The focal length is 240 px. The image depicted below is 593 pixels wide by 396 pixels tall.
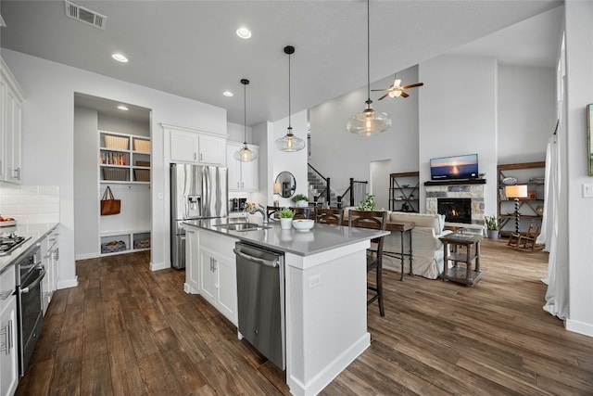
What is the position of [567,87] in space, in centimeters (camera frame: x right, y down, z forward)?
(249, -101, 220)

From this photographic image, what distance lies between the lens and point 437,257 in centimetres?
348

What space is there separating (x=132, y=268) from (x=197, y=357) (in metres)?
3.03

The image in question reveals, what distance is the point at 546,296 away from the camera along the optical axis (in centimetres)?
259

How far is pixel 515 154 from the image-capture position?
6559 mm

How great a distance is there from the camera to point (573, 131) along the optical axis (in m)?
2.16

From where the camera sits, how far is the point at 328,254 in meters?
1.60

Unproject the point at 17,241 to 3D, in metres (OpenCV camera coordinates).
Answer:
(-2.15, 0.34, 1.84)

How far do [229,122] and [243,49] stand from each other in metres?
3.21

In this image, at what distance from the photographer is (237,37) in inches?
110

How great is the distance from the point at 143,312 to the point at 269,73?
139 inches

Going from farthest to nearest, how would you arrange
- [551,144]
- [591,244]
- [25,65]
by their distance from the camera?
1. [551,144]
2. [25,65]
3. [591,244]

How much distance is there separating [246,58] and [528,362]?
4.17 meters

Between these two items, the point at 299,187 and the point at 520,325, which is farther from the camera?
the point at 299,187

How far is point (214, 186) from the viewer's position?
4.51 metres

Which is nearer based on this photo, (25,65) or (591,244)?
(591,244)

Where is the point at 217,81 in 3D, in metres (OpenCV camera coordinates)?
(-1.29, -1.90, 3.89)

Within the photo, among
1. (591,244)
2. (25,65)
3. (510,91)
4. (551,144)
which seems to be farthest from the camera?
(510,91)

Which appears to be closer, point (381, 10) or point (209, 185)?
point (381, 10)

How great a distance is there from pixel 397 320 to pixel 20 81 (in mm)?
5361

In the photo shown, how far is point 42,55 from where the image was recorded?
3.14 metres

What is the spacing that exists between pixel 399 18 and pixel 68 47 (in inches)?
155

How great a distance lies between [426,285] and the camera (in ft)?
10.6
